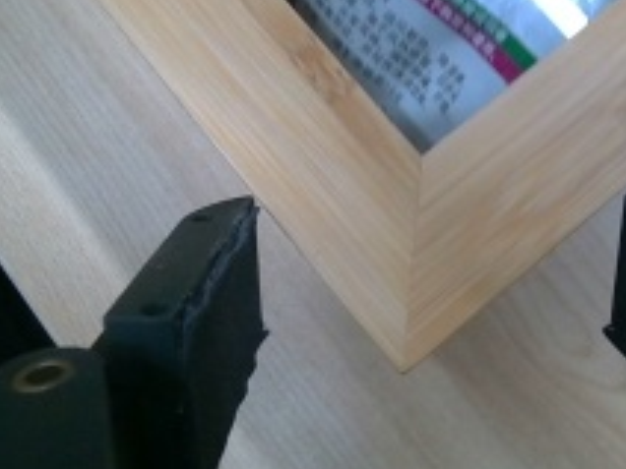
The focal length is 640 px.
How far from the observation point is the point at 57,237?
0.197 meters

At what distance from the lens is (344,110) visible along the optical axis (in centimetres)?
10.0

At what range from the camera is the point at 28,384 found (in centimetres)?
6.7

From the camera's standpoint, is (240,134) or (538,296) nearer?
(240,134)

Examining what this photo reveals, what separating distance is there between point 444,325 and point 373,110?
3.5 centimetres

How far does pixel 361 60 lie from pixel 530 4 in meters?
0.035

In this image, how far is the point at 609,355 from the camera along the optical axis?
0.566 ft

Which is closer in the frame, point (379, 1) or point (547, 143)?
point (547, 143)

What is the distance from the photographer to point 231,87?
0.103 meters

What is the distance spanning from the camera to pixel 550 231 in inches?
3.67

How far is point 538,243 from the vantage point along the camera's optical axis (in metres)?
0.093

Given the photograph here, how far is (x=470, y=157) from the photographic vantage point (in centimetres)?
9.6

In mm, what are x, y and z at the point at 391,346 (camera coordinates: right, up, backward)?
(12, -16, -95)

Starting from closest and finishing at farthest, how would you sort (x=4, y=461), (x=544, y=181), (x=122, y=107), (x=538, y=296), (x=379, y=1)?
(x=4, y=461)
(x=544, y=181)
(x=379, y=1)
(x=538, y=296)
(x=122, y=107)

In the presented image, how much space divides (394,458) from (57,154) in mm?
132

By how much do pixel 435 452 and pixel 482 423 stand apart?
0.015 m

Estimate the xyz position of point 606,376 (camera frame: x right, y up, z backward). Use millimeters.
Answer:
(81, -39, -172)

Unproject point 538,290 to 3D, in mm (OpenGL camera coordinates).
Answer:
(64, -16, -177)

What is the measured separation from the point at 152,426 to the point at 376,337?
35 millimetres

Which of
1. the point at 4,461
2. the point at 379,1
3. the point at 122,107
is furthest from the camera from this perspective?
the point at 122,107

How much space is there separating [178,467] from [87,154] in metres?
0.144

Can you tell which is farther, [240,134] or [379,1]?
[379,1]

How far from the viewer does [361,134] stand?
99mm
